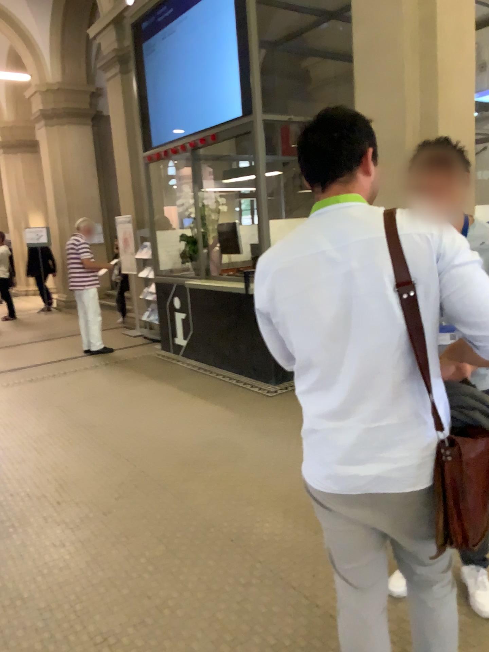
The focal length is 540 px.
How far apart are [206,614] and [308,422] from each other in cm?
123

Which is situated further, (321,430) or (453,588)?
(453,588)

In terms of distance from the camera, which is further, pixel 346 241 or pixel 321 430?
pixel 321 430

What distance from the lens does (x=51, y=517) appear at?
3.03 metres

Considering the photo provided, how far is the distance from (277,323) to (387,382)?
308 millimetres

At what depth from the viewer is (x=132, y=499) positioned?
10.4ft

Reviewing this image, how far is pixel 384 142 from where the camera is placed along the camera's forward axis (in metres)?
4.51

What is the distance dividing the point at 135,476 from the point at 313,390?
241cm

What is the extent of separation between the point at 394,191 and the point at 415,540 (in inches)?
146

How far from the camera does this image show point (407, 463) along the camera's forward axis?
51.5 inches

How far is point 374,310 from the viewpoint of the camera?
1.21 metres

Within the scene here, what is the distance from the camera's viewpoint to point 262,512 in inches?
115

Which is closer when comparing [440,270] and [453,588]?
[440,270]

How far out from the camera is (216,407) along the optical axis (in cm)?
468

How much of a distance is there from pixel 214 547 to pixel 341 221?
194 centimetres

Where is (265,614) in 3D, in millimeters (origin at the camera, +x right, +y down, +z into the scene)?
(78, 1162, 2150)

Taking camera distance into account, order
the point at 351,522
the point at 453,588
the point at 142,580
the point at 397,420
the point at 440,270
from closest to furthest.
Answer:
the point at 440,270 < the point at 397,420 < the point at 351,522 < the point at 453,588 < the point at 142,580

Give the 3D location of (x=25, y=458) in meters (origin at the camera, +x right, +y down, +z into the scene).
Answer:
(-1.57, 0.96, 3.83)

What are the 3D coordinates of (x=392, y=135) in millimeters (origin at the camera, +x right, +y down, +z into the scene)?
(1233, -1589, 4504)

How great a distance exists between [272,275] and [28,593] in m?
1.97

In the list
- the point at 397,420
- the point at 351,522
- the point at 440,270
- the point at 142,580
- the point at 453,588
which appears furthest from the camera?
the point at 142,580

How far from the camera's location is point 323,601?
2.19 m

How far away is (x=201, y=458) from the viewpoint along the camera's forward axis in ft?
12.0
